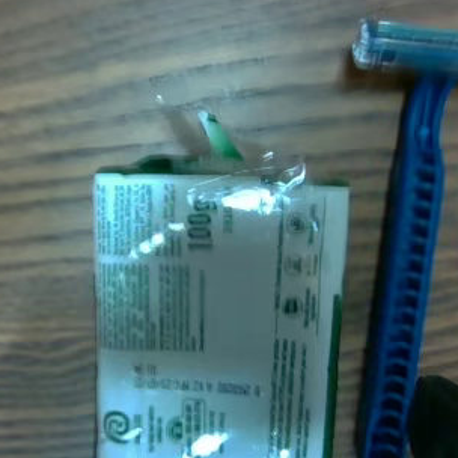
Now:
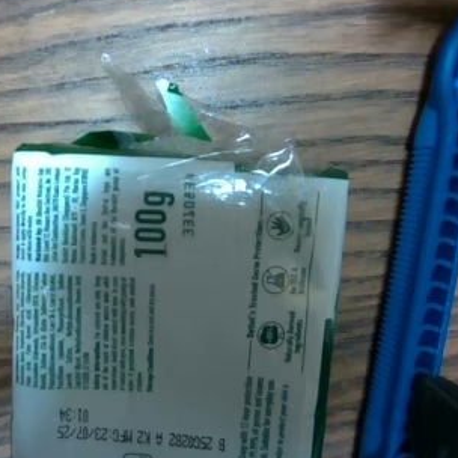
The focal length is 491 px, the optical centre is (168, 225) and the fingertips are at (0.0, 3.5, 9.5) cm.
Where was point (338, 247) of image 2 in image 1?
[342, 239]
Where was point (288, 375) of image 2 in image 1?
[306, 337]
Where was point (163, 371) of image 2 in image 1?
[211, 335]
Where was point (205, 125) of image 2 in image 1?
[237, 146]
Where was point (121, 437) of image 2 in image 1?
[180, 386]
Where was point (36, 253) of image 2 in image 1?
[114, 249]
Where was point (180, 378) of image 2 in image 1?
[225, 340]
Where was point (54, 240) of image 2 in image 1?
[128, 238]
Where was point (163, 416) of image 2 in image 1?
[213, 369]
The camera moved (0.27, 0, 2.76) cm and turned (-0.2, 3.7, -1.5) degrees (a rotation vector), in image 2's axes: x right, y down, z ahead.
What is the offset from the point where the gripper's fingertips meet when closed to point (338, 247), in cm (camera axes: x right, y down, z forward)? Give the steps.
Same point in image 1: (342, 239)
Lens distortion: small
With the camera's turn undone = (342, 239) rotated by (0.2, -3.7, 1.5) degrees = (307, 241)
Parallax in x = 307 - 338 = -31 px
Pixels from centre = 307 - 168 = 139 px
Depth = (focal length * move right - pixels from centre * move ahead) / parallax = (491 * 0.27 - 139 * 2.76) / (-31) = (132.57 - 383.64) / (-31) = -251.07 / (-31) = 8.1 cm
Right of the camera = (x - centre x) * depth / focal length = (338 - 168) * 8.1 / 491 = 2.8 cm
Down from the camera = (y - centre y) * depth / focal length = (247 - 225) * 8.1 / 491 = 0.4 cm
Offset = (right, down, depth) - fingertips = (2.8, 0.4, 8.1) - (0.0, 3.5, 9.5) = (2.8, -3.1, -1.4) cm
If I closed now, would that point be between the fingertips? no
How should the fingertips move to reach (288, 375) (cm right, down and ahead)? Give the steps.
Same point in image 1: (306, 337)
Lens distortion: small
With the camera's turn undone = (306, 337) rotated by (0.2, -3.7, 1.5) degrees = (269, 337)
Parallax in y = 337 - 375 = -38 px
Pixels from centre = 337 - 225 = 112 px
Depth = (focal length * move down - pixels from centre * move ahead) / parallax = (491 * 0 - 112 * 2.76) / (-38) = (0 - 309.12) / (-38) = -309.12 / (-38) = 8.1 cm
Right of the camera = (x - centre x) * depth / focal length = (288 - 168) * 8.1 / 491 = 2.0 cm
Down from the camera = (y - centre y) * depth / focal length = (375 - 225) * 8.1 / 491 = 2.5 cm
Offset = (right, down, depth) - fingertips = (2.0, 2.5, 8.1) - (0.0, 3.5, 9.5) = (2.0, -1.0, -1.4) cm
If I closed now, would that point be between the fingertips? maybe
